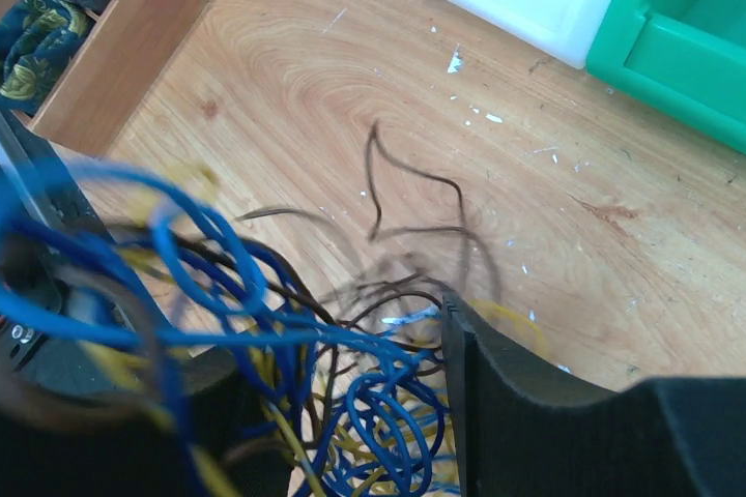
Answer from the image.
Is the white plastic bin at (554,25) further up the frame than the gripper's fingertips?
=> Yes
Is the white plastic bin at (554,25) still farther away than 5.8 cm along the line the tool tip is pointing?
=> Yes
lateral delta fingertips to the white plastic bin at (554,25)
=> 7.2 cm to the right
